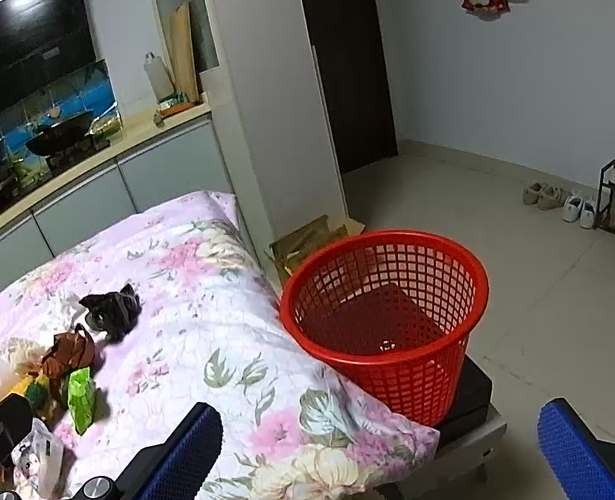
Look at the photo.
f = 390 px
**Which sits closer to the camera, the surface at (x=231, y=288) or the surface at (x=226, y=146), in this frame?**
The surface at (x=231, y=288), I think.

**Need to know the nearer one: the surface at (x=384, y=476) or the surface at (x=425, y=71).**
The surface at (x=384, y=476), I think.

**In this image, which is closer: the surface at (x=276, y=108) or the surface at (x=405, y=61)?**
The surface at (x=276, y=108) is closer.

**Can you tell how far the surface at (x=375, y=71) is from the camera? Use m.**
The camera is 2.36 m from the surface at (x=375, y=71).

**So how far is the surface at (x=276, y=108) from the surface at (x=226, y=146)? Use m.**
About 0.26 m, straight-line.

**How far do you reckon the surface at (x=425, y=71) is from the surface at (x=231, y=288)? Use m.**
It comes to 2.24 m.

